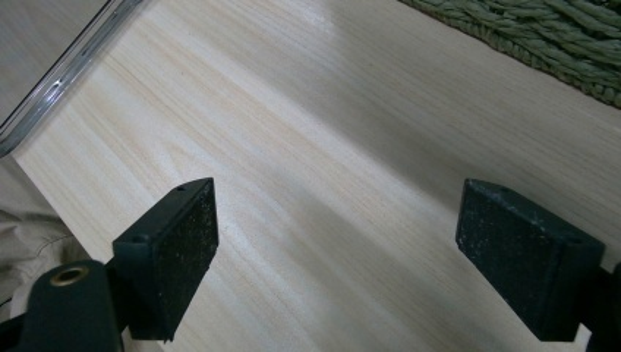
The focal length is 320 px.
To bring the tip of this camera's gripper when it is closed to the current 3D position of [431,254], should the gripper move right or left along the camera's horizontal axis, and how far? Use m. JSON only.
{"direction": "right", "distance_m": 0.035}

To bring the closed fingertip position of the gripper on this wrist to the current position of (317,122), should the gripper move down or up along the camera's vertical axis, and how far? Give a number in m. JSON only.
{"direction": "up", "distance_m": 0.029}

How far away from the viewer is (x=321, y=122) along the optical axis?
133mm

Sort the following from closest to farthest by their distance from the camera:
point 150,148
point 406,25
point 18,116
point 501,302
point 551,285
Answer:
point 551,285, point 501,302, point 406,25, point 150,148, point 18,116

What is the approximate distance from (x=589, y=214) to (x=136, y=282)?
0.438ft

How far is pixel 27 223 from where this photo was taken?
20.4cm

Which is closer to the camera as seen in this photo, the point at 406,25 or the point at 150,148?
the point at 406,25

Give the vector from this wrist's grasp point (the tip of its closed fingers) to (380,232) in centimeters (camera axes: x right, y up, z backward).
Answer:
(1.7, -1.5, -0.7)

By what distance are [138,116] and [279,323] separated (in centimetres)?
11.9

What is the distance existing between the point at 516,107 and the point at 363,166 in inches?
2.31

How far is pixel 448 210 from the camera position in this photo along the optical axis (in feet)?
0.38

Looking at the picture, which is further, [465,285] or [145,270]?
[465,285]

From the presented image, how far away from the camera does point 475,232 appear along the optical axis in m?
0.09

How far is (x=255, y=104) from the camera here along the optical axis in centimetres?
14.3

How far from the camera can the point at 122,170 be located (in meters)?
0.15

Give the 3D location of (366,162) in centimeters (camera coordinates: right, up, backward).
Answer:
(2.2, 0.5, -12.6)

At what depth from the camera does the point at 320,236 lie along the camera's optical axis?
125 millimetres

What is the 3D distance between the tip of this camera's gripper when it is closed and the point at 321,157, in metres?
0.02

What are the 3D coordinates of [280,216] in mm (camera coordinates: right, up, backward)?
(-12, -17, -131)

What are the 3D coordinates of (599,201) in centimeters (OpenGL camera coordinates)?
(9.5, -0.9, -10.4)

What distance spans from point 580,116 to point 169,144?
0.545ft

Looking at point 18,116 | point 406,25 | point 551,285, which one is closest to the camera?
point 551,285

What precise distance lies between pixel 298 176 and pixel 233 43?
74 mm

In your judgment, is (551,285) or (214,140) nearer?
(551,285)

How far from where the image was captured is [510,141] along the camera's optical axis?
0.373 feet

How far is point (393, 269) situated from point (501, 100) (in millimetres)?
74

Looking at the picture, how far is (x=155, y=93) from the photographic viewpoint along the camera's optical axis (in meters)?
0.16
